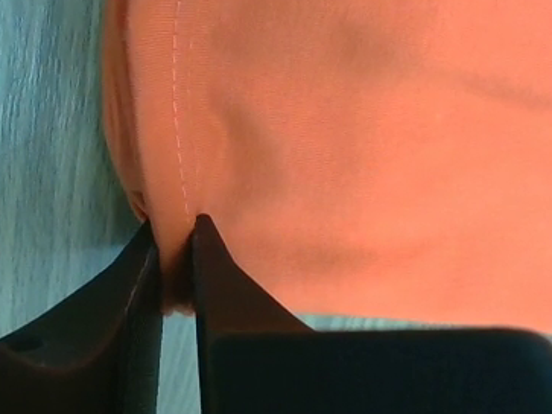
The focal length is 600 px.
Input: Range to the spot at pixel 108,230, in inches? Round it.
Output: Somewhere near 6 inches.
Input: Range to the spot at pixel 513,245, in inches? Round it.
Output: Somewhere near 7 inches.
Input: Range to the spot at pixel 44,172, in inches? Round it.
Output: Somewhere near 5 inches.
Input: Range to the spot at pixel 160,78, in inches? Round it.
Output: Somewhere near 5 inches.
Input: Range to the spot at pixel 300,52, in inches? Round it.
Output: Somewhere near 5 inches.
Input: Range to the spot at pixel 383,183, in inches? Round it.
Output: Somewhere near 6 inches.
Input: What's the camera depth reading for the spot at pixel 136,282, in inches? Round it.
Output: That's 4 inches.
